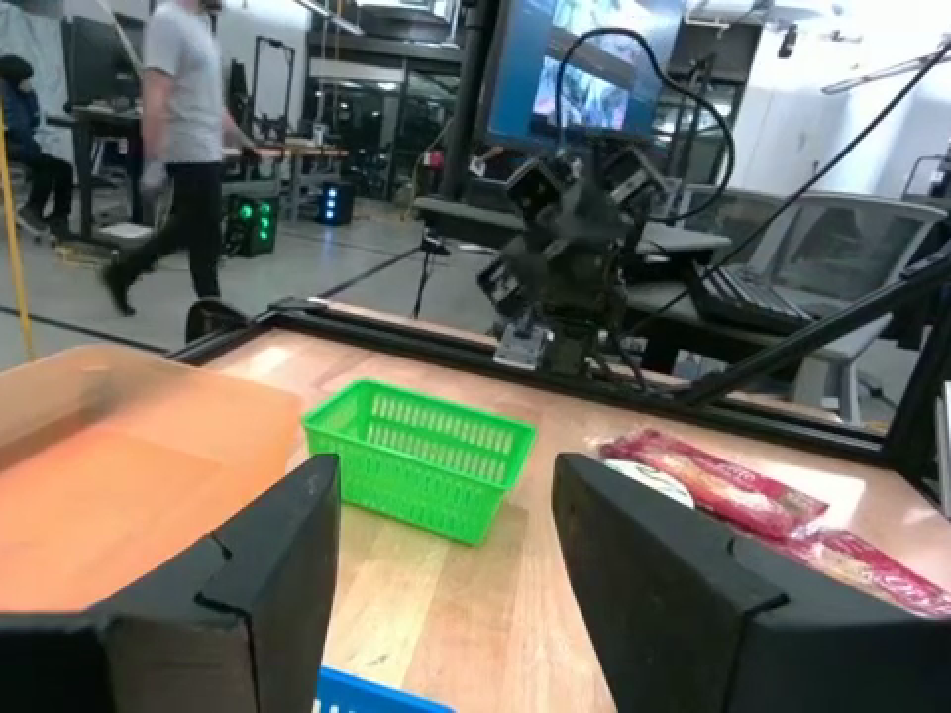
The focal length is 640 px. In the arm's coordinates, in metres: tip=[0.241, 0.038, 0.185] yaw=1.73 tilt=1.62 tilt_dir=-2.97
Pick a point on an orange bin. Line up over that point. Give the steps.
Orange bin: at (24, 476)
Where the gripper would land: below the image
Error right in the image ≈ -0.230 m
Error up in the image ≈ 0.288 m
Image right, in the arm's axes = (cos(yaw), sin(yaw)) = (cos(1.73), sin(1.73)) = (-0.159, 0.987)
Image up, in the arm's axes = (-sin(yaw), cos(yaw)) = (-0.987, -0.159)
Move = error right · image right + error up · image up = -0.230 · (-0.159, 0.987) + 0.288 · (-0.987, -0.159) = (-0.248, -0.273) m
New position = tip + move = (0.241, 0.038) + (-0.248, -0.273) = (-0.007, -0.235) m
Distance to move = √((-0.248)² + (-0.273)²) = 0.369 m
Lined up to begin with (within 0.02 m)? 0.369 ≥ 0.02, so no
